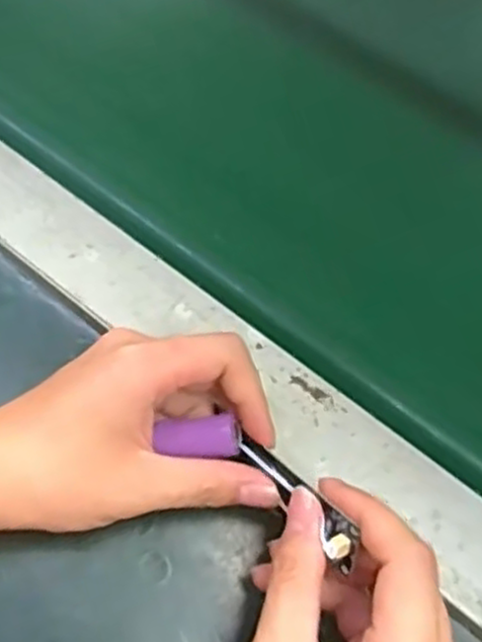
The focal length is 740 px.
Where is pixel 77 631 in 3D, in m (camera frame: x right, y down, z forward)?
(-0.073, 0.134, 0.349)

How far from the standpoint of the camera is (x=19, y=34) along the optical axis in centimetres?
49.4

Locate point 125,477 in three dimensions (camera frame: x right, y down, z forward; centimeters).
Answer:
(-4.8, 6.3, 31.7)

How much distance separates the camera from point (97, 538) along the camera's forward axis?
365mm

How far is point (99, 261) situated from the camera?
1.347ft

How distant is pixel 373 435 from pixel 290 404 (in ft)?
0.14

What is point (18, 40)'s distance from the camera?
491mm

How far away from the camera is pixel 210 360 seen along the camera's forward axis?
32.1 cm

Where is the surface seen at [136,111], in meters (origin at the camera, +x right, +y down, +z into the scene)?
(-0.069, -0.138, 0.465)

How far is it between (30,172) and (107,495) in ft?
0.69

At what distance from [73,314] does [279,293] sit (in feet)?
0.38

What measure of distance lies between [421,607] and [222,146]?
288 millimetres

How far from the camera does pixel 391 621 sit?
10.86 inches

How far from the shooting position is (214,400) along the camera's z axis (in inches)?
14.21

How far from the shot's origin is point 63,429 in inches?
12.18

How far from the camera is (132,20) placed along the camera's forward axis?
1.628 feet
